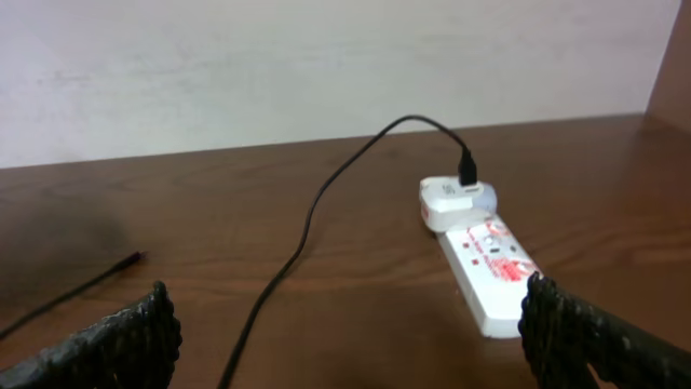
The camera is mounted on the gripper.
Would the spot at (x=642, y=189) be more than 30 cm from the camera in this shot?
Yes
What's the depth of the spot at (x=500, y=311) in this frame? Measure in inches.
10.1
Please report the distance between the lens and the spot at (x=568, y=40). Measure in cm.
55.1
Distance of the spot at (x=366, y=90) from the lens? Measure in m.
0.579
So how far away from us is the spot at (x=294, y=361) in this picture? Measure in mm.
263
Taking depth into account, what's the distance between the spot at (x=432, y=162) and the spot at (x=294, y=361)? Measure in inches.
13.6
